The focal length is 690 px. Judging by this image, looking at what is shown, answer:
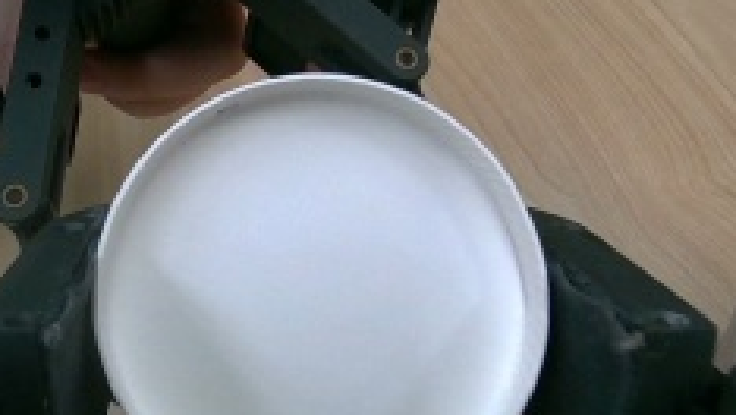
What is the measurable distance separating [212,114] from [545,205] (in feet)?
0.684

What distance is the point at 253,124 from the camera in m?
0.082

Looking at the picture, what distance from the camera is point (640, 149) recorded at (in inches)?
11.16

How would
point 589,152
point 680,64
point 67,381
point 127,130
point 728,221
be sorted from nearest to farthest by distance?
1. point 67,381
2. point 728,221
3. point 589,152
4. point 680,64
5. point 127,130

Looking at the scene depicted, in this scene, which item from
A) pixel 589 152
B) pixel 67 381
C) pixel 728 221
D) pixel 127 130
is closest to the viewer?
pixel 67 381

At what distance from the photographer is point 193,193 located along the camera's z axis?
81 mm

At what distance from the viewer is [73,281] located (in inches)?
2.86

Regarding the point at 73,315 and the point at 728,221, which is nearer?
the point at 73,315

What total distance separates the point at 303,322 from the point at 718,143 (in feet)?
0.801

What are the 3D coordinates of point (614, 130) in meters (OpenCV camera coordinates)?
(0.095, -0.030, 0.291)

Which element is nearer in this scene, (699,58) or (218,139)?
(218,139)

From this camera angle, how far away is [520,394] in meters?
0.081

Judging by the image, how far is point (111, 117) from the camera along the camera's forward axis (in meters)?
0.350

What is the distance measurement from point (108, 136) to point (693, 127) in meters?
0.263

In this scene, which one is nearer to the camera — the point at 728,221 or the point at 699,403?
the point at 699,403

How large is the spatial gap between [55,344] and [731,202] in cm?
25.2

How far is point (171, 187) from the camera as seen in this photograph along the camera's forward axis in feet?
0.266

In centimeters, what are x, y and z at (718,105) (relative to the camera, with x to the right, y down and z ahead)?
(13.3, -3.9, 29.2)

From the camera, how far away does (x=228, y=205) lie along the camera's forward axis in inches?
3.20

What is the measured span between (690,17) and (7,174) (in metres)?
0.301

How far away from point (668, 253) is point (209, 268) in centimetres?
20.9

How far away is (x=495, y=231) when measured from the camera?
8.5 centimetres

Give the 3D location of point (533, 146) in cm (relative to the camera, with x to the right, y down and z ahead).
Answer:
(6.5, -2.5, 29.2)
